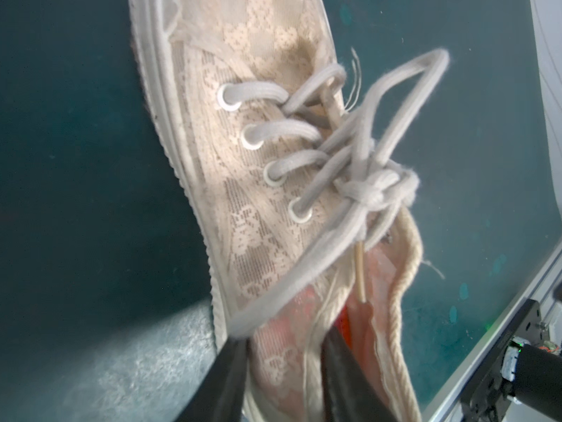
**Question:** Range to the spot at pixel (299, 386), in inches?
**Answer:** 2.9 inches

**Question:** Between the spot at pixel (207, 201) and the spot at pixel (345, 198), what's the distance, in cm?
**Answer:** 5.8 centimetres

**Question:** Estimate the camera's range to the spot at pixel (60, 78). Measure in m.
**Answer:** 0.102 metres

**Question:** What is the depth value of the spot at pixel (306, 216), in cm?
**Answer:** 10.5 centimetres

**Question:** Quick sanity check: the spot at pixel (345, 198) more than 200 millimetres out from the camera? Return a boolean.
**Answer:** False

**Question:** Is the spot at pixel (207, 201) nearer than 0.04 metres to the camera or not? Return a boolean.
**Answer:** False

